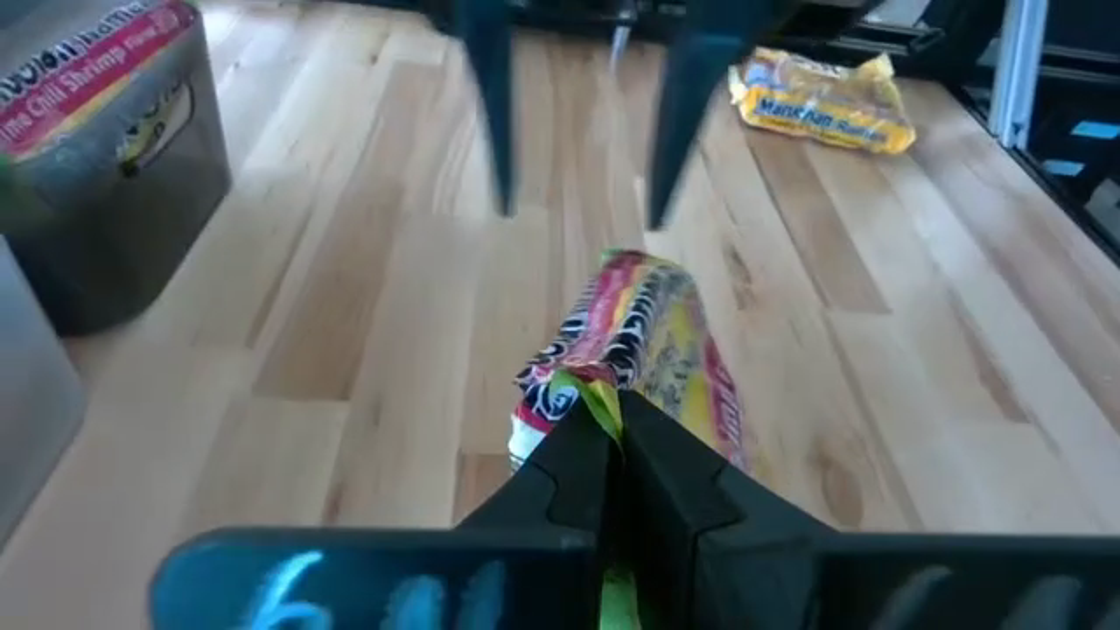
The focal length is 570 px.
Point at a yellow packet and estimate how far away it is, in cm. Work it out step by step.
Position in the image: (798, 97)
Edge pixels: (732, 95), (902, 105)
Size in the image = √((902 − 732)² + (105 − 95)²) = 170 px
Real size ≈ 12.5 cm
Depth = focal length × real size ÷ size in the image = 570 × 12.5 ÷ 170 = 41.9 cm
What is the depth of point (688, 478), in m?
0.070
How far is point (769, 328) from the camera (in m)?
0.285
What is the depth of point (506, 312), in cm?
26.7
